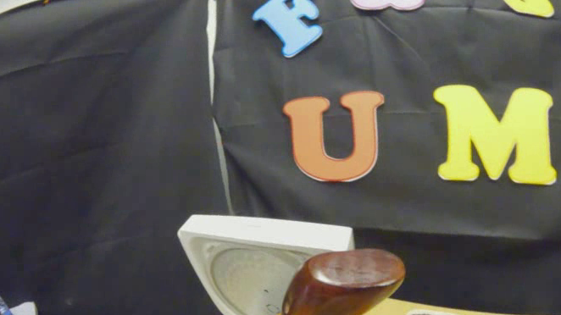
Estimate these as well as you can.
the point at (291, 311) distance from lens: 7.6 centimetres
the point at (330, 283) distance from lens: 6.1 centimetres
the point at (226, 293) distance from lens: 33.8 centimetres
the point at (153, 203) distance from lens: 96.0 centimetres
